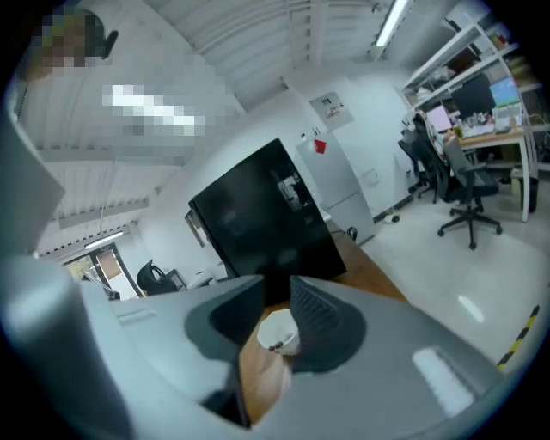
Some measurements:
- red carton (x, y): not in the image
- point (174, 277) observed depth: 2987 mm
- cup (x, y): (280, 331)
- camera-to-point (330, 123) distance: 1618 mm
